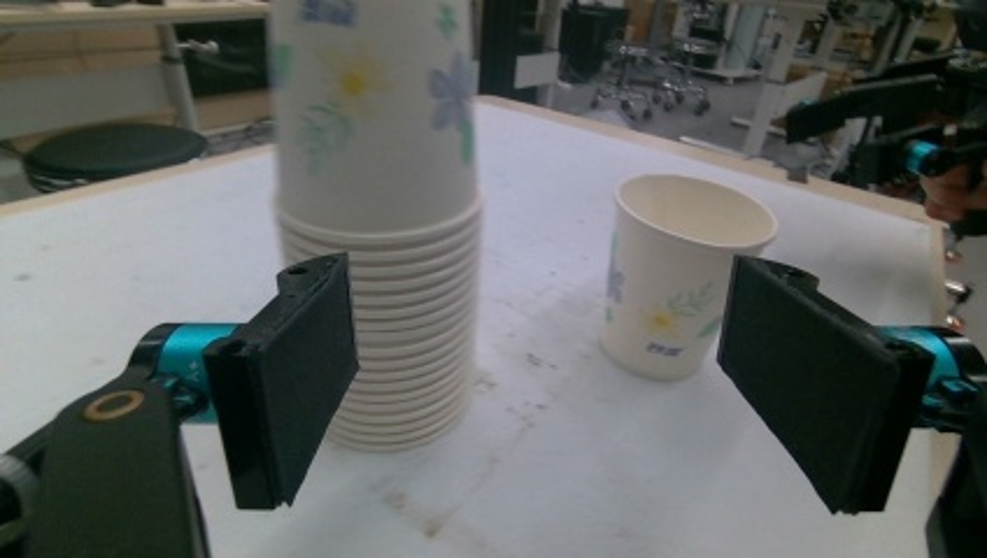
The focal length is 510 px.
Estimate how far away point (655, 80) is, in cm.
383.9
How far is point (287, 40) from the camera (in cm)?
13.2
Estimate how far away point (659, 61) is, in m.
4.138
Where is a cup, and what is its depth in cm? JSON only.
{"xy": [704, 215], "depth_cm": 24.9}
